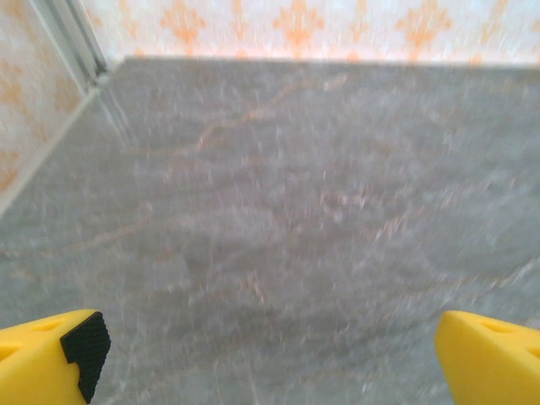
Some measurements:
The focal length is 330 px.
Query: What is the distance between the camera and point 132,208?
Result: Estimated at 27.7 centimetres.
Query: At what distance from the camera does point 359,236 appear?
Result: Roughly 24.8 centimetres.
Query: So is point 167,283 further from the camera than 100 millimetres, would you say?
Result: Yes
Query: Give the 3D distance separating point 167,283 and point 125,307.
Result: About 3.1 centimetres, straight-line.
